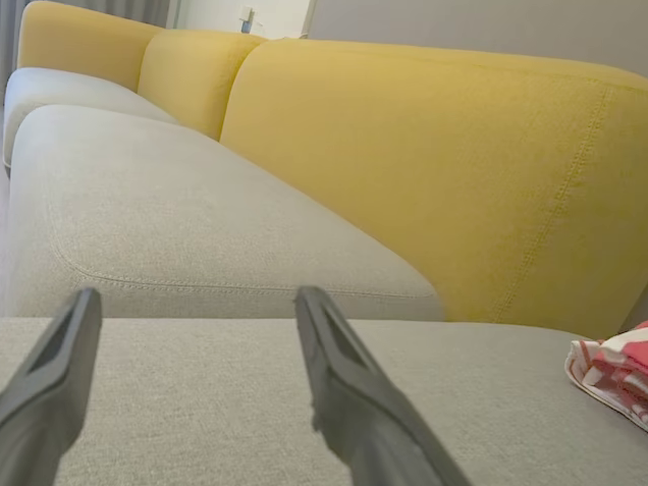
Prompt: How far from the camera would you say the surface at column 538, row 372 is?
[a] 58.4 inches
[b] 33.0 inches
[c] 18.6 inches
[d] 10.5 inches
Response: [c]

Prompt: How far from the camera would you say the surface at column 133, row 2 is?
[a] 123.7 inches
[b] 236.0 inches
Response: [a]

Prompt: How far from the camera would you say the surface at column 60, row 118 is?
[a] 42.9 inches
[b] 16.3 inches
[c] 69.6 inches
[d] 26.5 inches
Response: [a]

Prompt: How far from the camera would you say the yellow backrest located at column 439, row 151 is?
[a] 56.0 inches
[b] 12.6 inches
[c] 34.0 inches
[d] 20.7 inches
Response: [c]

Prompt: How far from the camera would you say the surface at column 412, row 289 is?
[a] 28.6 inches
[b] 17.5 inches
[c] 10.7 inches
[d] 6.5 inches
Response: [a]

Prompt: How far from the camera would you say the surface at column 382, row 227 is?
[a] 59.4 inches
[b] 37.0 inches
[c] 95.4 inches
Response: [b]

